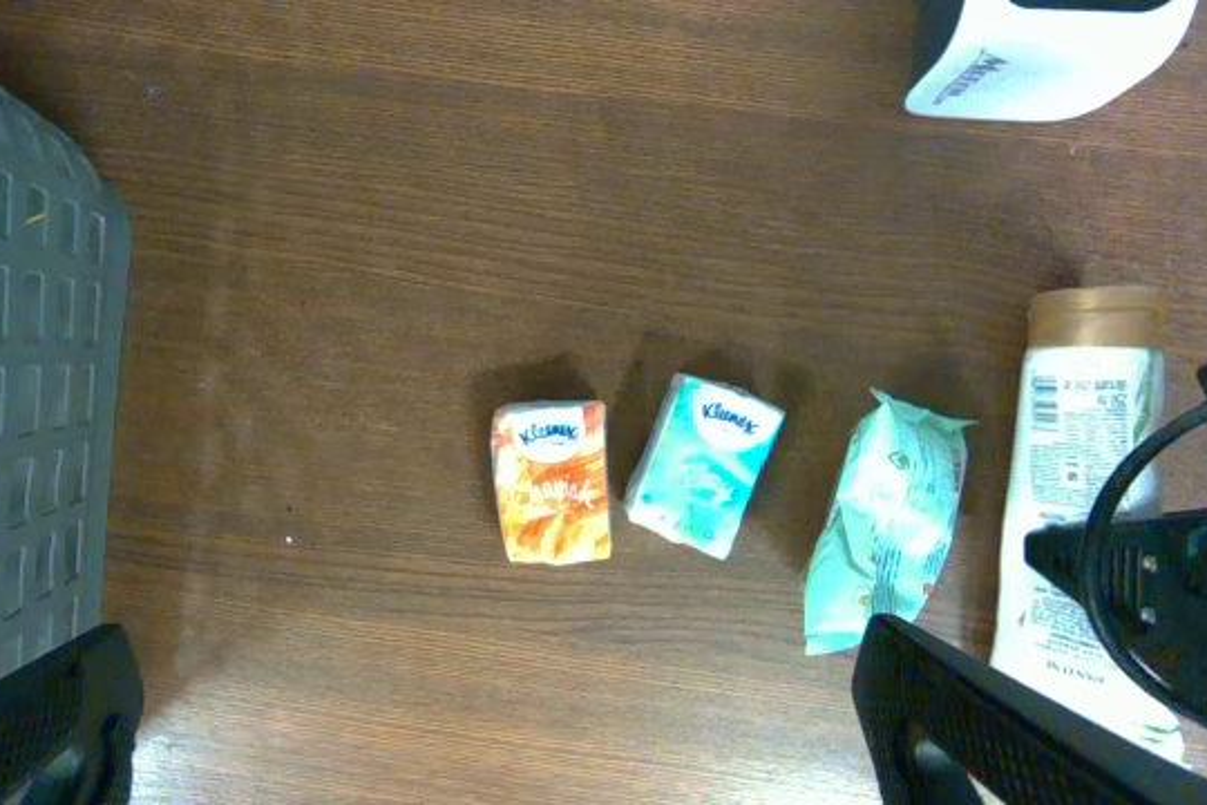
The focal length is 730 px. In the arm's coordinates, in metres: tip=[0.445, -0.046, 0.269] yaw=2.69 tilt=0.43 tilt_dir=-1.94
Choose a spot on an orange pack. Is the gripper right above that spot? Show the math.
Orange pack: pixel (548, 434)
Spot straight below the gripper: (521, 462)
Error right in the picture ≈ 0.014 m
Error up in the picture ≈ 0.013 m
Picture right, in the arm's axes = (cos(yaw), sin(yaw)) = (cos(2.69), sin(2.69)) = (-0.900, 0.436)
Picture up, in the arm's axes = (-sin(yaw), cos(yaw)) = (-0.436, -0.900)
Move = error right × picture right + error up × picture up = 0.014 × (-0.900, 0.436) + 0.013 × (-0.436, -0.900) = (-0.018, -0.006) m
Goal = tip + move = (0.445, -0.046) + (-0.018, -0.006) = (0.427, -0.052) m
Distance to move = √((-0.018)² + (-0.006)²) = 0.019 m
Lined up (within 0.02 m)? 0.019 < 0.02, so yes
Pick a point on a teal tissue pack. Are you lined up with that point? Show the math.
Teal tissue pack: pixel (716, 425)
Spot straight below the gripper: (521, 462)
Error right in the picture ≈ 0.091 m
Error up in the picture ≈ 0.019 m
Picture right, in the arm's axes = (cos(yaw), sin(yaw)) = (cos(2.69), sin(2.69)) = (-0.900, 0.436)
Picture up, in the arm's axes = (-sin(yaw), cos(yaw)) = (-0.436, -0.900)
Move = error right × picture right + error up × picture up = 0.091 × (-0.900, 0.436) + 0.019 × (-0.436, -0.900) = (-0.090, 0.023) m
Goal = tip + move = (0.445, -0.046) + (-0.090, 0.023) = (0.355, -0.023) m
Distance to move = √((-0.090)² + 0.023²) = 0.093 m
Lined up (within 0.02 m)? 0.093 ≥ 0.02, so no
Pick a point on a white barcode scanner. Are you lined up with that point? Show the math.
White barcode scanner: pixel (1020, 59)
Spot straight below the gripper: (521, 462)
Error right in the picture ≈ 0.207 m
Error up in the picture ≈ 0.176 m
Picture right, in the arm's axes = (cos(yaw), sin(yaw)) = (cos(2.69), sin(2.69)) = (-0.900, 0.436)
Picture up, in the arm's axes = (-sin(yaw), cos(yaw)) = (-0.436, -0.900)
Move = error right × picture right + error up × picture up = 0.207 × (-0.900, 0.436) + 0.176 × (-0.436, -0.900) = (-0.263, -0.068) m
Goal = tip + move = (0.445, -0.046) + (-0.263, -0.068) = (0.182, -0.114) m
Distance to move = √((-0.263)² + (-0.068)²) = 0.272 m
Lined up (within 0.02 m)? 0.272 ≥ 0.02, so no
